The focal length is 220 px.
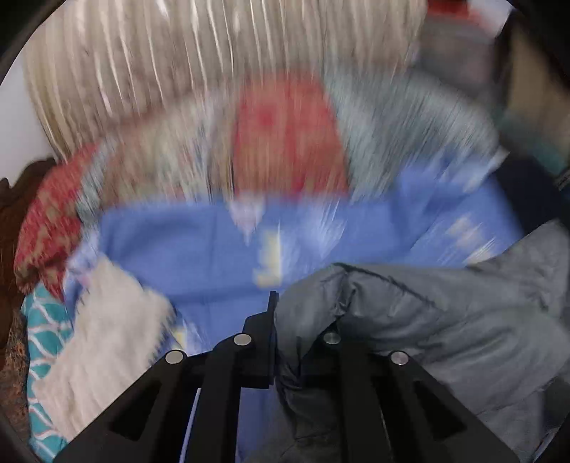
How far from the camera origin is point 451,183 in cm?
39.4

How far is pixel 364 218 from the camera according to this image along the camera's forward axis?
0.397 metres

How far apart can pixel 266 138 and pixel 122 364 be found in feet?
1.555

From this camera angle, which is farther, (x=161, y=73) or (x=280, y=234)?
(x=161, y=73)

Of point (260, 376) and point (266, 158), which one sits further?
point (266, 158)

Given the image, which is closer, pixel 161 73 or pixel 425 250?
pixel 425 250

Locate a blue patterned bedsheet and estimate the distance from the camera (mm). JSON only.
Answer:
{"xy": [200, 249], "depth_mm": 355}

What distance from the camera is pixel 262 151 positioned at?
375mm

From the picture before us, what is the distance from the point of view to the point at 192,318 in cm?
31.9

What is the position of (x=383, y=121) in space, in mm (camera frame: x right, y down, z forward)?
(218, -269, 399)

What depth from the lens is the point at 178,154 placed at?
35.6 centimetres

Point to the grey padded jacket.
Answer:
[445, 321]

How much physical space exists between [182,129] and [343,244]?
38.1 centimetres

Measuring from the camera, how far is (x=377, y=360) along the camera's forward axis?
0.222 ft

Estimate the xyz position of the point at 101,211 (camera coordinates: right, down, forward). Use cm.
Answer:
(-39.0, -6.6, 33.9)

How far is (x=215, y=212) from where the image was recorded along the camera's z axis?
1.201ft

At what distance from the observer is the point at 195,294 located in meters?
0.331

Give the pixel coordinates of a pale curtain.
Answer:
(150, 61)

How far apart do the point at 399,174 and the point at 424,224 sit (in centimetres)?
11.9

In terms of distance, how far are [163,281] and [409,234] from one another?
46.1 centimetres
